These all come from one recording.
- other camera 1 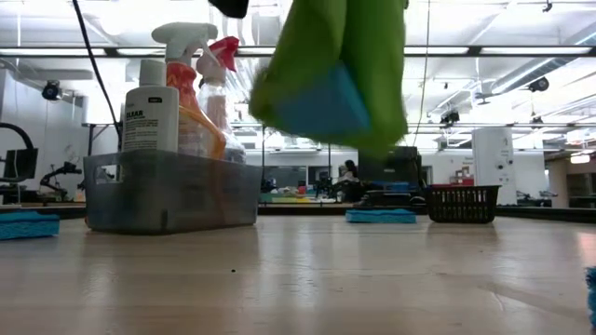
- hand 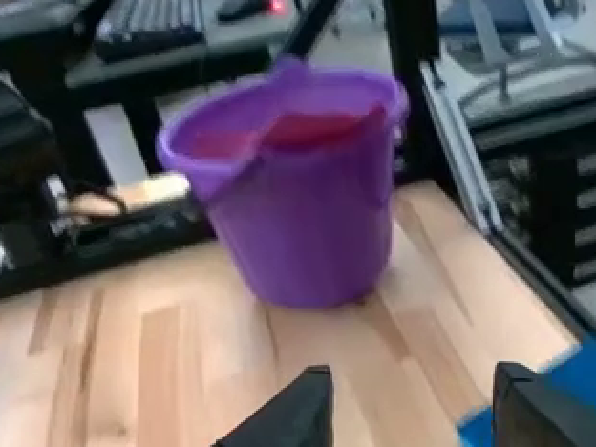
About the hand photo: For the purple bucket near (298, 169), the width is 15 cm.
